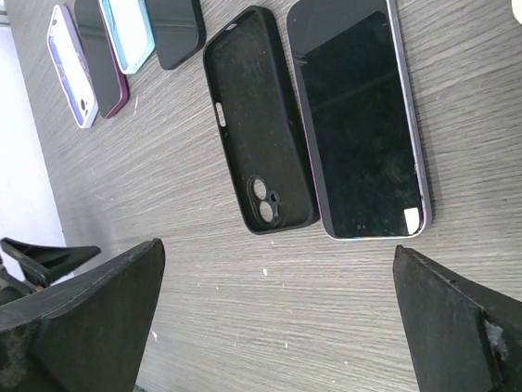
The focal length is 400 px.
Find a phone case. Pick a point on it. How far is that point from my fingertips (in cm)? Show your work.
Where the fingertips would meet: at (275, 253), depth ~ 14.9 cm
Phone case: at (248, 75), depth ~ 28.8 cm
Forward = object depth - fingertip depth = 28.8 - 14.9 = 13.9 cm
Right of the fingertips ~ -2.3 cm
Down from the fingertips ~ -11.2 cm
Total distance = sqrt(forward**2 + right**2 + down**2) = sqrt(13.9**2 + (-2.3)**2 + (-11.2)**2) = 18.0 cm
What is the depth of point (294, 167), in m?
0.272
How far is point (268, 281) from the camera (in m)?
0.327
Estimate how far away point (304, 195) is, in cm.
27.0
